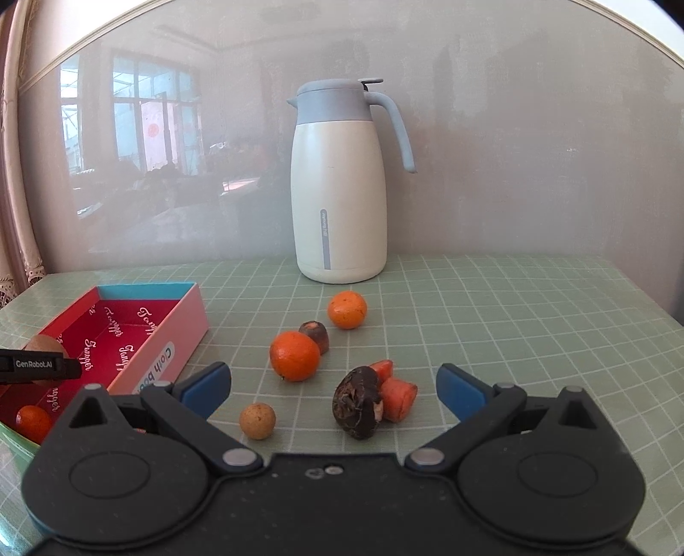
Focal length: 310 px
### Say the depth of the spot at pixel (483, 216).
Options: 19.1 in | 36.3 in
19.1 in

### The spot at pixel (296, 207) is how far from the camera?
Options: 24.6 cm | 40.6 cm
40.6 cm

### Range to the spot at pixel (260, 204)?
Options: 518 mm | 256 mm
518 mm

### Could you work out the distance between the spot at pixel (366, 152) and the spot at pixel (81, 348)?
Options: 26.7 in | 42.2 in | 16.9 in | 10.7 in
16.9 in

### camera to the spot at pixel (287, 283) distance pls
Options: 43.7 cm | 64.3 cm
43.7 cm

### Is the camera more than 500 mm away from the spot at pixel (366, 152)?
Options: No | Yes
No

